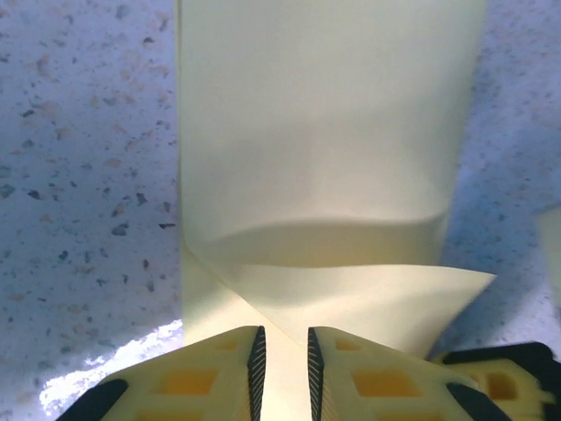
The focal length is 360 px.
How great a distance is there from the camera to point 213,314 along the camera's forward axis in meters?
0.11

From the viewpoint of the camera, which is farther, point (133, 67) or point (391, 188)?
point (391, 188)

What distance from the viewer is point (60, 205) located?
0.290ft

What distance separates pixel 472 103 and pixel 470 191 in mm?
36

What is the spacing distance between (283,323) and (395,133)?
0.08m

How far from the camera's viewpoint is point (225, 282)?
0.364 ft

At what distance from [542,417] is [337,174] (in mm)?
99

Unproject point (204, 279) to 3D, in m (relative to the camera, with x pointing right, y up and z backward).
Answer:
(-0.023, -0.021, -0.108)

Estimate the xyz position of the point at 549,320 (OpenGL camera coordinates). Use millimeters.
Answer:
(152, -62, -199)

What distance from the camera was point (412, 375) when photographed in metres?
0.07

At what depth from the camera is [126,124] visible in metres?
0.09

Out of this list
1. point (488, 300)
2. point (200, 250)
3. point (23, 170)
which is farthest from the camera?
point (488, 300)

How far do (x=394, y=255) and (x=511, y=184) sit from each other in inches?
2.84

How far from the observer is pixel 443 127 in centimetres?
13.8

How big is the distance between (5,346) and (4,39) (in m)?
0.07

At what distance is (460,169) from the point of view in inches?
5.77

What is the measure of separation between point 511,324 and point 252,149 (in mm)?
169

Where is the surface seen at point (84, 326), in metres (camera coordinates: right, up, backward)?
(-0.053, -0.032, -0.096)

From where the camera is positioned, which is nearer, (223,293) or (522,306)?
(223,293)

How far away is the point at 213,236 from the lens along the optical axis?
10.7 centimetres

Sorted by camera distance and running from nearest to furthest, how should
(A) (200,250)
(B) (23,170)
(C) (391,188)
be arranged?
(B) (23,170) → (A) (200,250) → (C) (391,188)

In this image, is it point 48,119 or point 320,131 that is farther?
point 320,131

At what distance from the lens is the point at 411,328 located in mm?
136
